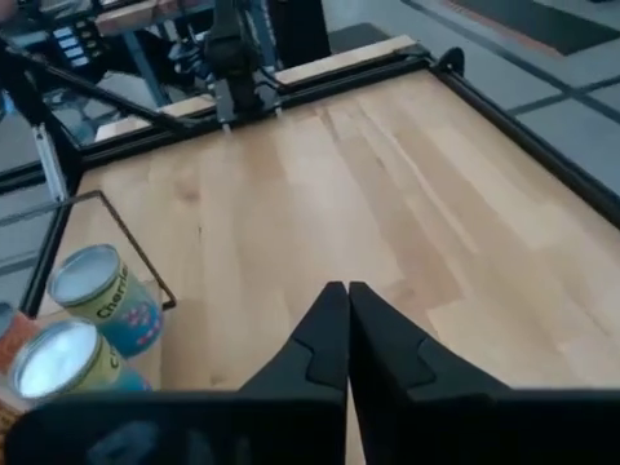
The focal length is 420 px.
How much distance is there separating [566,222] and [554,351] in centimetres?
17.7

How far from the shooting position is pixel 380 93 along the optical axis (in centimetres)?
80.2

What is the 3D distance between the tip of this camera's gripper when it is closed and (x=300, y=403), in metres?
0.08

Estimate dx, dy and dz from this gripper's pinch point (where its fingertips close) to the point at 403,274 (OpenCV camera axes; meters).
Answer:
(0.097, 0.031, 0.375)

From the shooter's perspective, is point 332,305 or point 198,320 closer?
point 332,305

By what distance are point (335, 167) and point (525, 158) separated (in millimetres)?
276

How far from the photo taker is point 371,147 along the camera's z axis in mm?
679

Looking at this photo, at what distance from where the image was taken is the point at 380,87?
32.26 inches

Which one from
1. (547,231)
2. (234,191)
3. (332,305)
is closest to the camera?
(332,305)

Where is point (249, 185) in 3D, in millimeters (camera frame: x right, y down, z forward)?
(-96, -76, 673)

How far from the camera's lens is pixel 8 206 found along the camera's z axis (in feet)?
2.65

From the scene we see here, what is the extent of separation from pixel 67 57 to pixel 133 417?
2.17 metres

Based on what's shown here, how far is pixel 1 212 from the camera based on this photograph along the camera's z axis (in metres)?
0.82

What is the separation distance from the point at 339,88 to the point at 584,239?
0.54 m

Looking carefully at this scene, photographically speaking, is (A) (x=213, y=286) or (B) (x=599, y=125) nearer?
(A) (x=213, y=286)

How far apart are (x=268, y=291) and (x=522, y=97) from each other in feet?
7.16

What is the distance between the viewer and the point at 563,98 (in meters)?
2.08

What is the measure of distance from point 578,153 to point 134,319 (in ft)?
6.45

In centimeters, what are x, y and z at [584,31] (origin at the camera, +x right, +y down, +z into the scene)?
(171.7, -125.5, 254.2)

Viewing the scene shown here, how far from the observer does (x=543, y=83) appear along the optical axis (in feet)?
7.27

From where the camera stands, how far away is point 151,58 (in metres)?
1.74

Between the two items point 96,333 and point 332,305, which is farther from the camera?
point 96,333

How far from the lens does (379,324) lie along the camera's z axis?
8.2 centimetres

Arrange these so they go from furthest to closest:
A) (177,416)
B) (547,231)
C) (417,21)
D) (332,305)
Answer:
(417,21), (547,231), (332,305), (177,416)

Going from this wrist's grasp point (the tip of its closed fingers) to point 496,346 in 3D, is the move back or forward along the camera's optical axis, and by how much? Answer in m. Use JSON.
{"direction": "forward", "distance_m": 0.288}

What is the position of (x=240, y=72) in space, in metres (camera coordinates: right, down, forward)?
(-0.128, -0.297, 0.772)

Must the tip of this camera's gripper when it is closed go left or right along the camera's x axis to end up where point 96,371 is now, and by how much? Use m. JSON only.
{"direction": "left", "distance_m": 0.174}
